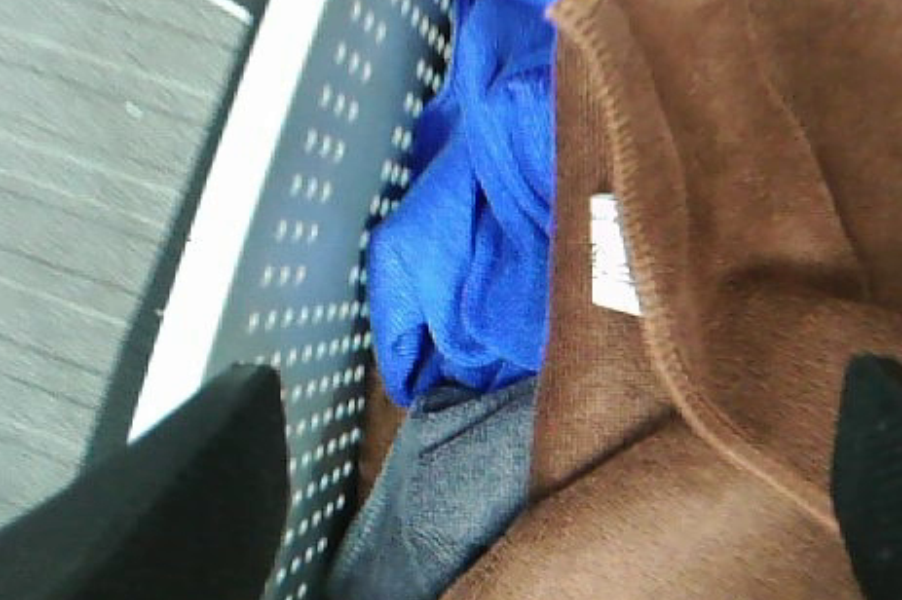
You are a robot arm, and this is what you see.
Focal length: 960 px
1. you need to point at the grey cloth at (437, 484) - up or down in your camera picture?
Down
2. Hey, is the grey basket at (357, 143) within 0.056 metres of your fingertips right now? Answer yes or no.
No
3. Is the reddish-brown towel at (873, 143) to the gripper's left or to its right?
Right
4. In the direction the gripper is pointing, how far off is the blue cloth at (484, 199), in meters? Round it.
0.15 metres
